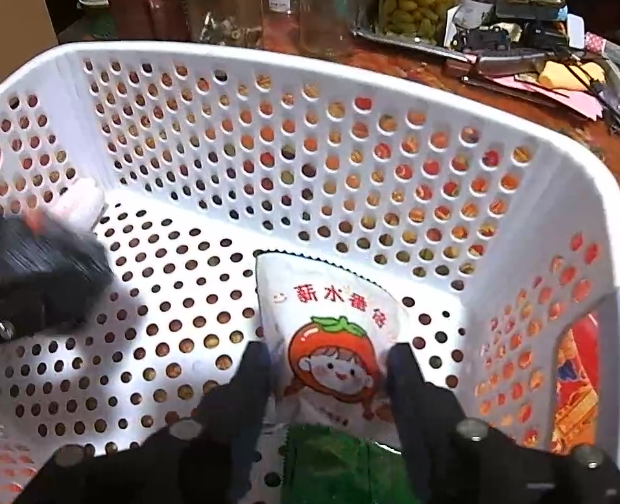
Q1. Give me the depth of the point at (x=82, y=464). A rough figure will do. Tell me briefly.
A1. Somewhere near 6 centimetres.

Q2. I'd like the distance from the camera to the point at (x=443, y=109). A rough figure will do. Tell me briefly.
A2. About 15 centimetres.

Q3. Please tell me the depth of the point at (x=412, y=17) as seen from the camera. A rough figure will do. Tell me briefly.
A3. The camera is 38 centimetres from the point at (x=412, y=17).

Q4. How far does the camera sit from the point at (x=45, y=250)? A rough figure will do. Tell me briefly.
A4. Estimated at 12 centimetres.

